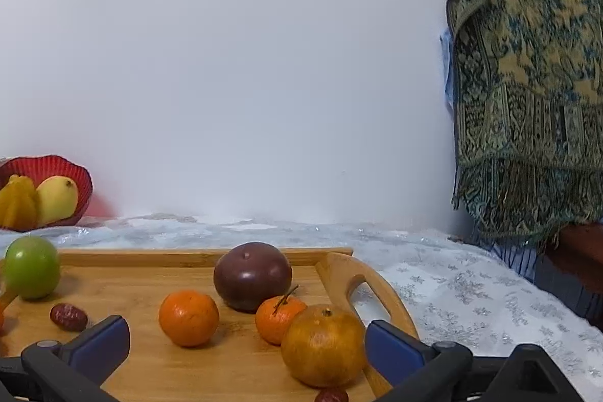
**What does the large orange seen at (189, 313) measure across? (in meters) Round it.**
0.04 meters.

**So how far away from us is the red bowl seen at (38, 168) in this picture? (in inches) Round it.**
25 inches.

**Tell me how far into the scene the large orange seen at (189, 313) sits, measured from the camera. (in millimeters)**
246 millimeters.

